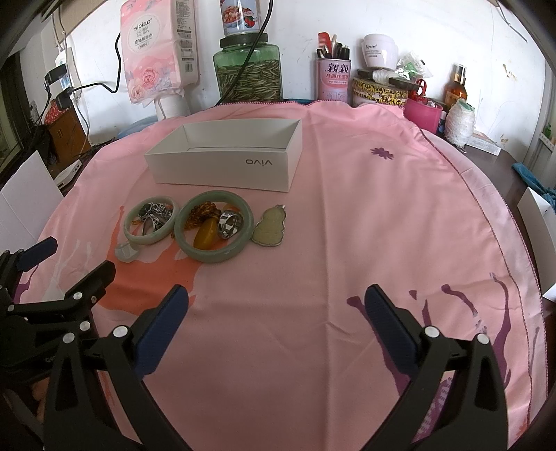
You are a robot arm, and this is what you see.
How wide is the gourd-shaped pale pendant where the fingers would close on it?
roughly 0.025 m
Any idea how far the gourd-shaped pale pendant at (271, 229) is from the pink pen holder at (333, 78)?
roughly 0.305 m
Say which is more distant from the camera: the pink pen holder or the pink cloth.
the pink pen holder
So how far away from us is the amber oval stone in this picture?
roughly 0.173 m
